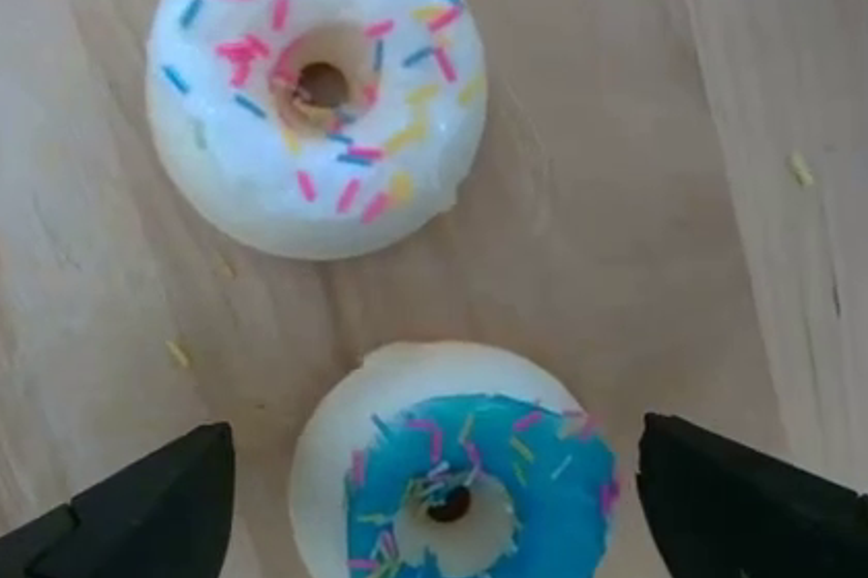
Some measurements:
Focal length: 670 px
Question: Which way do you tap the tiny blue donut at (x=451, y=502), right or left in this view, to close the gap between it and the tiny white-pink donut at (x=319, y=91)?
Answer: Left.

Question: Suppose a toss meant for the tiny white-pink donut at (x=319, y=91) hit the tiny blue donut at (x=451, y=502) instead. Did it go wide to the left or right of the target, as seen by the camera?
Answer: Right.

